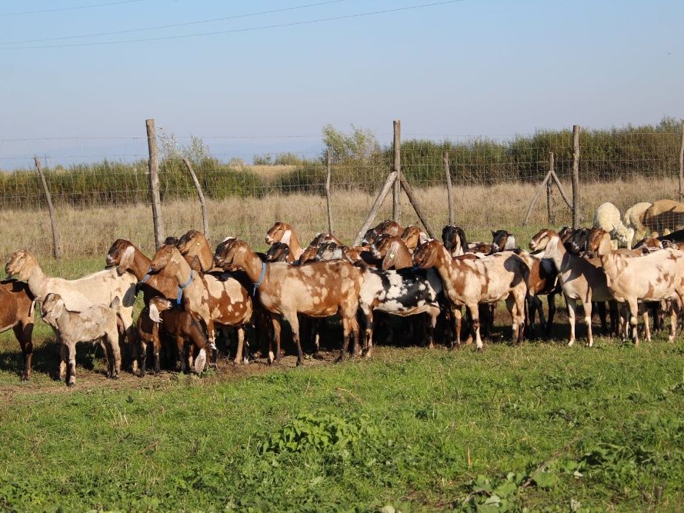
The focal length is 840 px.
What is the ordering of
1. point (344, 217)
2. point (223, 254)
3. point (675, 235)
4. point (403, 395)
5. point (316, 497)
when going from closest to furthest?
point (316, 497) < point (403, 395) < point (223, 254) < point (675, 235) < point (344, 217)

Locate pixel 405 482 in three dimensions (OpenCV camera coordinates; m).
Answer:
(0.52, 1.87, 6.97)

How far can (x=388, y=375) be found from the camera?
1036 cm

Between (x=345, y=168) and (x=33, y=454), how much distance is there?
2140 cm

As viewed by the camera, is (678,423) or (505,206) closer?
(678,423)

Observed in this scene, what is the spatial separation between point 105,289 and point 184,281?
57.7 inches

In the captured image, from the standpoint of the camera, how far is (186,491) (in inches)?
273

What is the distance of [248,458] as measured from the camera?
740 cm

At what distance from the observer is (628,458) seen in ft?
23.0

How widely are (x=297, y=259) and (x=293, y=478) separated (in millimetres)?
7128

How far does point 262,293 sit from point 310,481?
5.14 m

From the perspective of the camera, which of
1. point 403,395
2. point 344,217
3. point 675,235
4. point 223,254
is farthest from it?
point 344,217

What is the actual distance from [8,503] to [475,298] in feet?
24.1

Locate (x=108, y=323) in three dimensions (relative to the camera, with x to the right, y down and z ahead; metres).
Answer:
(-3.21, 0.92, 11.53)

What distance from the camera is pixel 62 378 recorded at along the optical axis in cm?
1173

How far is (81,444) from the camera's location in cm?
829

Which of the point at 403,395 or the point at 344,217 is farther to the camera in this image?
the point at 344,217

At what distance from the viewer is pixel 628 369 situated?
990cm

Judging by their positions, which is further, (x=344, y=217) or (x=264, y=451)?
(x=344, y=217)

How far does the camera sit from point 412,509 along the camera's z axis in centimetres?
645

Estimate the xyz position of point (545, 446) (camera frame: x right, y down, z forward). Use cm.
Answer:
(179, 167, 745)

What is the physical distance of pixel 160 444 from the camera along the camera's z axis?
8.06m

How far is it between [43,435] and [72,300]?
3617 mm
